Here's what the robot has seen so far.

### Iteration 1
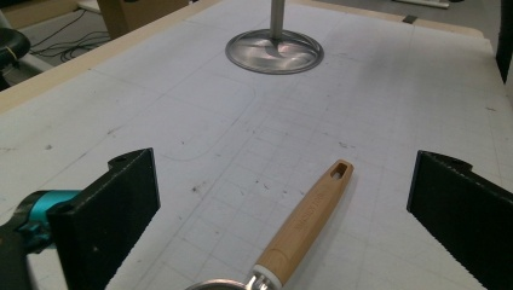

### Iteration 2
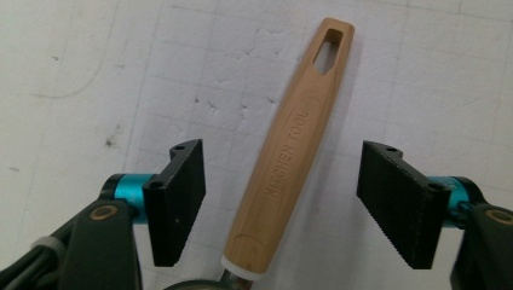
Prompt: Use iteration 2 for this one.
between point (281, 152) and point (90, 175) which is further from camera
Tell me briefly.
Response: Point (90, 175) is more distant.

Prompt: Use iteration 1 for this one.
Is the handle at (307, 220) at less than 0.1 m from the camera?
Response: No

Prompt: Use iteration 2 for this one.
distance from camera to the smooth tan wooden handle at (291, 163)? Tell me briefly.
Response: It's about 0.112 m away.

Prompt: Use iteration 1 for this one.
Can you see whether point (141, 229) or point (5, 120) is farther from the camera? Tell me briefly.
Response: Point (5, 120), it's more distant.

